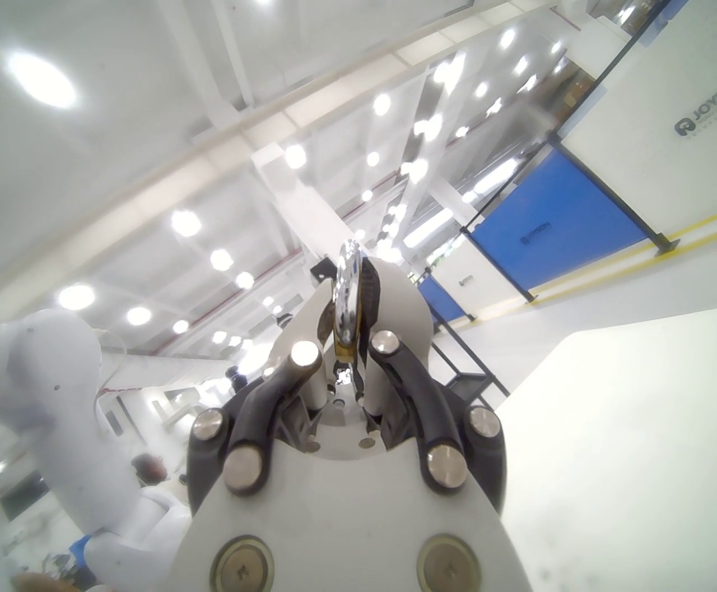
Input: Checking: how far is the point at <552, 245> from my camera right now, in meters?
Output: Depth: 2.516 meters.
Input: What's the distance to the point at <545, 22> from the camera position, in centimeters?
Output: Roughly 476.1 centimeters.
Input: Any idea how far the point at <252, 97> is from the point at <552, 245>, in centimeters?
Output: approx 416.6 centimeters
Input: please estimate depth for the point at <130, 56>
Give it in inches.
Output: Its depth is about 99.6 inches.
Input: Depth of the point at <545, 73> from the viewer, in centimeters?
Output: Depth: 535.1 centimeters.
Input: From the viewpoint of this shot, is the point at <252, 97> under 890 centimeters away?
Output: Yes
